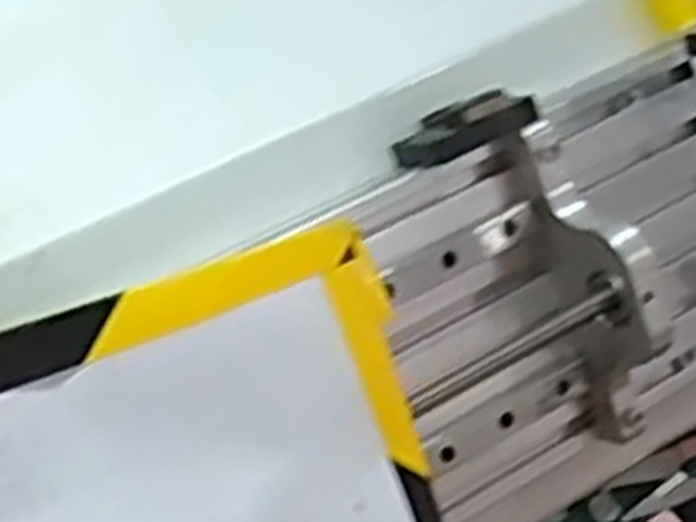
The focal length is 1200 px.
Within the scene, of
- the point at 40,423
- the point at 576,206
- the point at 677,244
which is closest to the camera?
the point at 40,423

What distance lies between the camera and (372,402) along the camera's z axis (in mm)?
350

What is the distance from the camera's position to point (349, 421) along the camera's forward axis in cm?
34.8

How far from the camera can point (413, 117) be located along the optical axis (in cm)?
42.0

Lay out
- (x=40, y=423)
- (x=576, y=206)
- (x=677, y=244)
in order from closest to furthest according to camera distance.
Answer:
1. (x=40, y=423)
2. (x=576, y=206)
3. (x=677, y=244)

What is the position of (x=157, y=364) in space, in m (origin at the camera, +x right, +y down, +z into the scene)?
(-0.054, 0.029, 0.337)

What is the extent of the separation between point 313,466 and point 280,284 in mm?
54

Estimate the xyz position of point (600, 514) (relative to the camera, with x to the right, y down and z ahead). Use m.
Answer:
(0.098, 0.099, 0.464)

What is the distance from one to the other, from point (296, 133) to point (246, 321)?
0.274ft

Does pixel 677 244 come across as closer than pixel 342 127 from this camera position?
No

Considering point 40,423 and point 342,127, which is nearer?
point 40,423

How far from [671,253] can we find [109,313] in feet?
0.791

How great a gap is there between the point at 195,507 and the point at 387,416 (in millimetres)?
62

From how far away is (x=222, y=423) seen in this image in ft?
1.116

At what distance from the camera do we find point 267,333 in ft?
1.132

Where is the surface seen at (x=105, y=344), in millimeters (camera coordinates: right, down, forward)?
(-67, 23, 332)

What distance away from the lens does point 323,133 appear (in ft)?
1.334

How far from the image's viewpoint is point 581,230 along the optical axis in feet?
1.286

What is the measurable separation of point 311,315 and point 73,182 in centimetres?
9.0

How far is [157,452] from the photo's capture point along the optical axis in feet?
1.094

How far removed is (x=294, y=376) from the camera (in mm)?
346

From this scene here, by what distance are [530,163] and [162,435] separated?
156 millimetres
